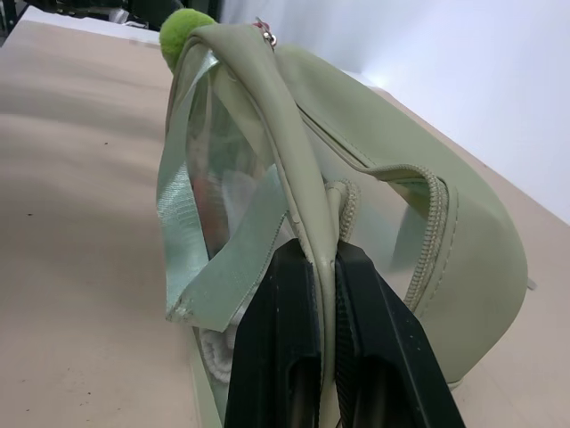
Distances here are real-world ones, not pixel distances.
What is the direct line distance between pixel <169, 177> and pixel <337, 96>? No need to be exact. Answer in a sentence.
That's roughly 10 cm.
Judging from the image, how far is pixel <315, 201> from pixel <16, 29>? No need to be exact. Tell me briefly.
About 67 cm, straight-line.
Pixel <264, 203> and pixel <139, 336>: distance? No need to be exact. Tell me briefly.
Roughly 15 cm.
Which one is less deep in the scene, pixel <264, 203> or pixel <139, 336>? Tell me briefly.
Should be pixel <264, 203>.
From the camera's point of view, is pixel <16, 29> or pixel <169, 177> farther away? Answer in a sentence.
The farther one is pixel <16, 29>.
